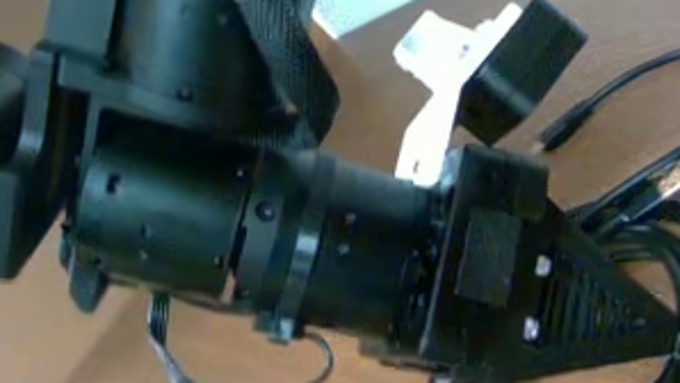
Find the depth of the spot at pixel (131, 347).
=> 0.811 metres
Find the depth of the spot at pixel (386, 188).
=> 0.242 metres
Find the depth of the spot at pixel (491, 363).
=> 0.237 metres
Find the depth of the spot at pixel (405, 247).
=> 0.235 metres
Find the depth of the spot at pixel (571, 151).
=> 0.439 metres
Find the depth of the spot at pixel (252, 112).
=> 0.213 metres
